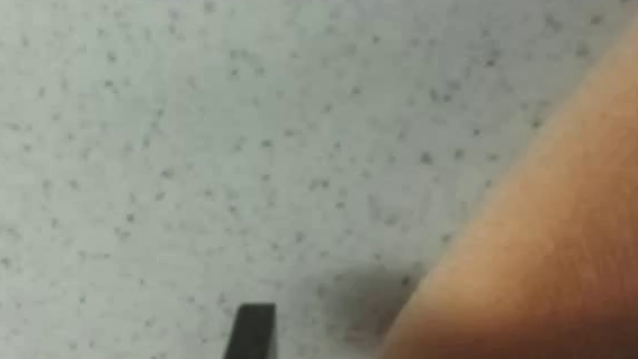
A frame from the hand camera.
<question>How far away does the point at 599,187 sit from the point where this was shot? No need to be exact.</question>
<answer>15 cm</answer>
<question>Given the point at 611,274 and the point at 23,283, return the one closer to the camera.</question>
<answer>the point at 611,274</answer>
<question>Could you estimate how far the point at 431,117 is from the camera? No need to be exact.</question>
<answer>16 cm</answer>
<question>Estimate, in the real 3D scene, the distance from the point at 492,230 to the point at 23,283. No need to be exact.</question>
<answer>11 cm</answer>
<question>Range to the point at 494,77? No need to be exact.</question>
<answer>15 cm</answer>
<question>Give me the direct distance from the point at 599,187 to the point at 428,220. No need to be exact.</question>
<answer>4 cm</answer>
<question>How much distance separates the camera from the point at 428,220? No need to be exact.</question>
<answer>17 cm</answer>
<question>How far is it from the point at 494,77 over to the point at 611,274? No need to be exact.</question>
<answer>4 cm</answer>
